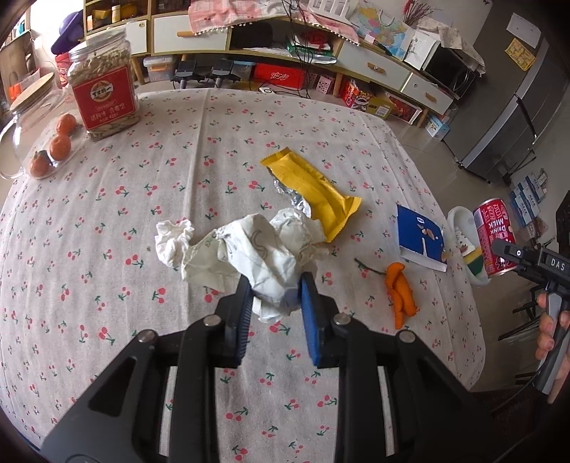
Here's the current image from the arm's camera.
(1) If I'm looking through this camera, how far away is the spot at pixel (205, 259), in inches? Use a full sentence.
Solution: In camera coordinates, the spot at pixel (205, 259) has a depth of 4.9 in.
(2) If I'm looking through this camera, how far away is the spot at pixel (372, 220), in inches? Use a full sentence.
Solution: In camera coordinates, the spot at pixel (372, 220) has a depth of 10.1 in.
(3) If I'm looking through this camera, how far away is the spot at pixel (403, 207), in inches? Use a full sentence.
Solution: In camera coordinates, the spot at pixel (403, 207) has a depth of 10.3 in.
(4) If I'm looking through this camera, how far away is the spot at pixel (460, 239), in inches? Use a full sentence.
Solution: In camera coordinates, the spot at pixel (460, 239) has a depth of 14.2 in.
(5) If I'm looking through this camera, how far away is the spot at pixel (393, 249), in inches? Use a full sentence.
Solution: In camera coordinates, the spot at pixel (393, 249) has a depth of 9.6 in.
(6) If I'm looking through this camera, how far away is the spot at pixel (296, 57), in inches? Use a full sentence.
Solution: In camera coordinates, the spot at pixel (296, 57) has a depth of 32.6 in.
